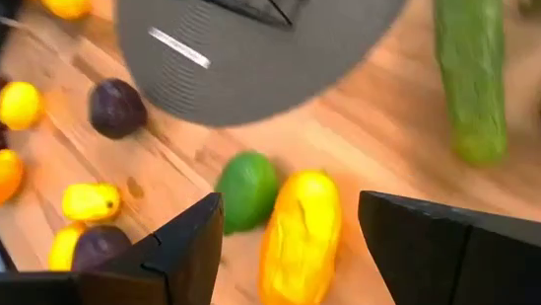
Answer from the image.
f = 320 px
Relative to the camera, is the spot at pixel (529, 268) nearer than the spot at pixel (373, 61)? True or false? True.
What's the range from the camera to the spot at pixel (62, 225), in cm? About 42.8 cm.
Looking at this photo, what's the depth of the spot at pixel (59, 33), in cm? About 47.0 cm.
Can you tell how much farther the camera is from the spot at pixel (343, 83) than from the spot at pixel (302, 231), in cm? About 4.9 cm.
